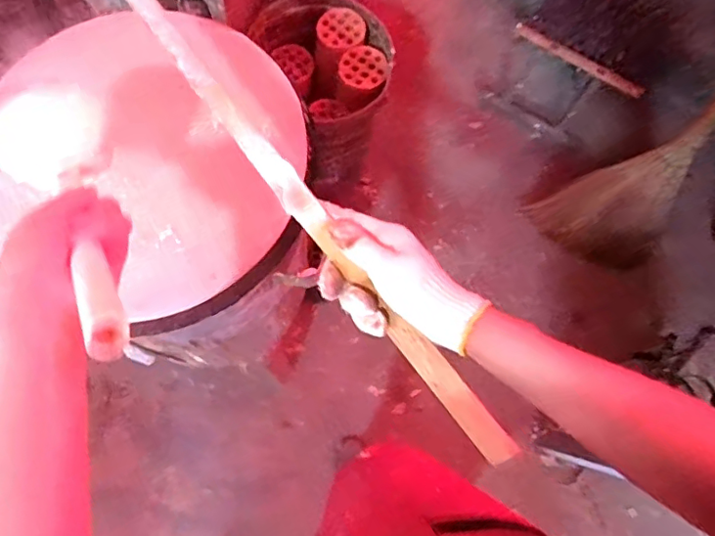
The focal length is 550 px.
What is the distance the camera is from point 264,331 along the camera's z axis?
0.87 meters

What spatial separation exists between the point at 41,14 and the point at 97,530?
112.1cm

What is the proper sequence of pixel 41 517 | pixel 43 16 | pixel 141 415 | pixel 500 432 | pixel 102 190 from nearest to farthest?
pixel 41 517 → pixel 500 432 → pixel 102 190 → pixel 43 16 → pixel 141 415

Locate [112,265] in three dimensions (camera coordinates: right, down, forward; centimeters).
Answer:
(-15.5, -0.1, 33.1)

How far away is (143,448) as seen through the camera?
1233 mm

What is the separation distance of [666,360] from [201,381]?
1043 millimetres

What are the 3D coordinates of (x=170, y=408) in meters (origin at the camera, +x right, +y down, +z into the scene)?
(-0.443, 0.330, 1.267)

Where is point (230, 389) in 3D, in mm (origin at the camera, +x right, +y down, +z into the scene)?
(-306, 288, 1292)

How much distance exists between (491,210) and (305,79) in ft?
2.01

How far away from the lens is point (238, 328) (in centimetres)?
73.5

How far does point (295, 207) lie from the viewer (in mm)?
482

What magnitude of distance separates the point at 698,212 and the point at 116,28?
4.589ft

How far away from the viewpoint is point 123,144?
0.56 m

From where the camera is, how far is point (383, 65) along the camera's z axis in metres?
1.08

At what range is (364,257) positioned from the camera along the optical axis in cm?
45.0

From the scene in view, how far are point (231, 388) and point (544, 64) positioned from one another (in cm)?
115.3

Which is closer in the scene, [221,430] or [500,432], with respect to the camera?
[500,432]

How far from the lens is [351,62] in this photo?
108.7 centimetres

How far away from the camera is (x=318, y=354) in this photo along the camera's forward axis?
1322mm

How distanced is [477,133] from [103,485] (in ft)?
4.20

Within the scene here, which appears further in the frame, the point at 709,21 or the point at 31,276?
the point at 709,21

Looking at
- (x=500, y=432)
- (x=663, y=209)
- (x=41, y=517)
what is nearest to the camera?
(x=41, y=517)

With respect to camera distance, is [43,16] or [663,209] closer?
[43,16]
